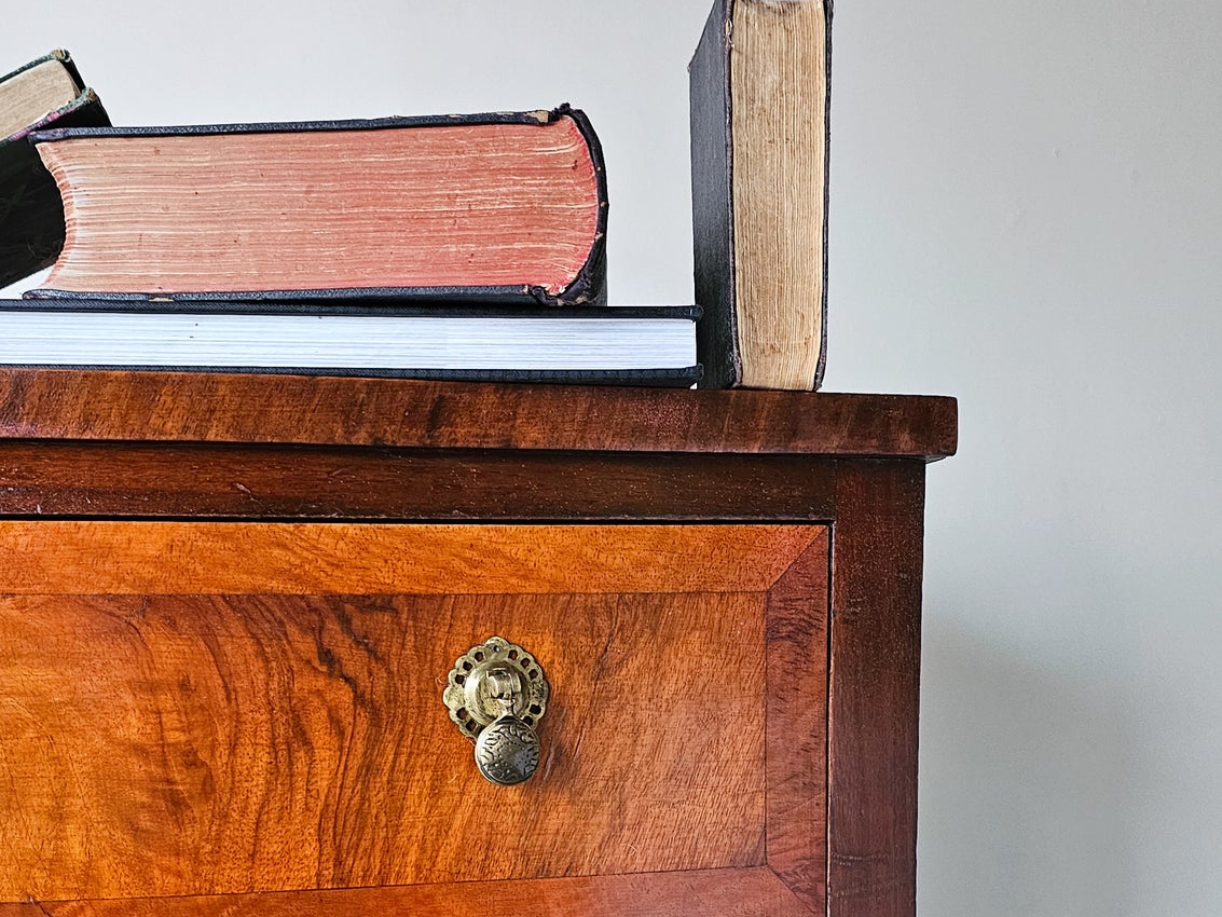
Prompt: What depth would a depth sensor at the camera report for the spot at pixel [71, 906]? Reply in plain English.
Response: The camera is separated from the spot at pixel [71, 906] by 26.0 inches.

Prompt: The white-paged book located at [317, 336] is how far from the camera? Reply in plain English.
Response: The white-paged book located at [317, 336] lies at roughly 26.4 inches from the camera.

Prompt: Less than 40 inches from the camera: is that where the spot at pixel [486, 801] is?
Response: yes

